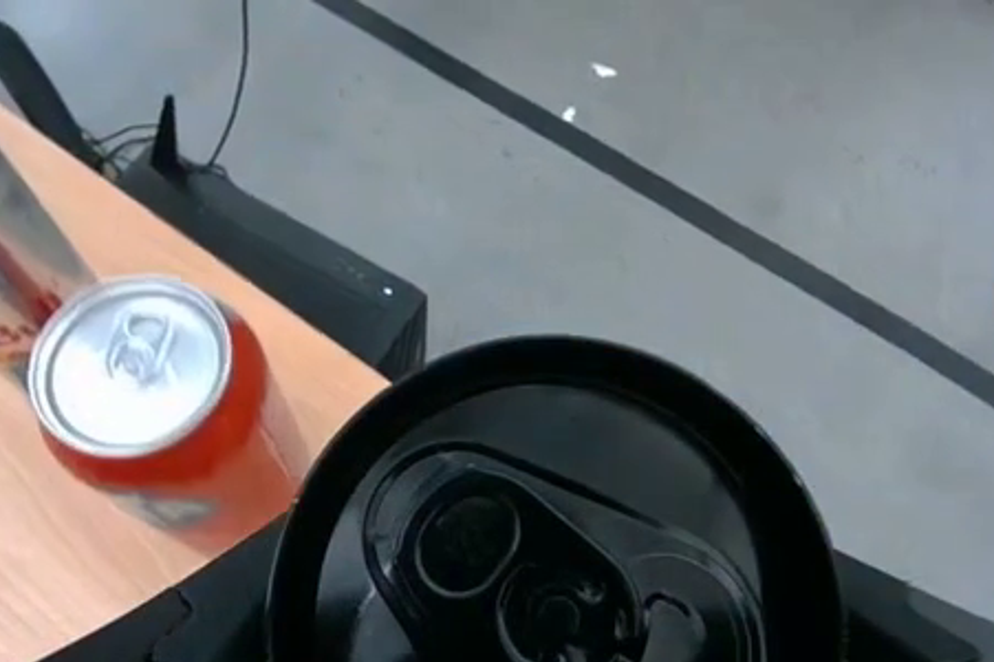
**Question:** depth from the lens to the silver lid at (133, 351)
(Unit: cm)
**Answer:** 20.0 cm

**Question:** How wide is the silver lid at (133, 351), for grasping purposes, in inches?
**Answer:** 2.2 in

